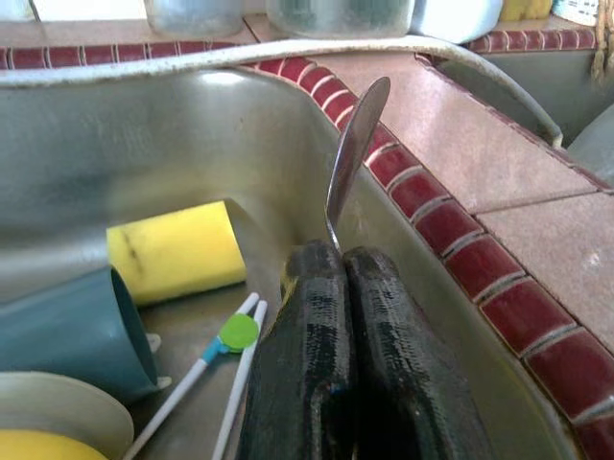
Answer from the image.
Query: From this vantage point, how far off is the spot at pixel (487,62) (centimetres)?
Result: About 28.9 cm.
Query: Which is further into the scene, the toothbrush at (224,345) or the teal cup at (68,326)?
Result: The toothbrush.
Query: So how far away from us is the spot at pixel (143,207) in this picture (centimetres)?
Result: About 29.8 cm.
Query: the depth at the spot at pixel (379,34) (centimetres)?
Result: About 24.8 cm.
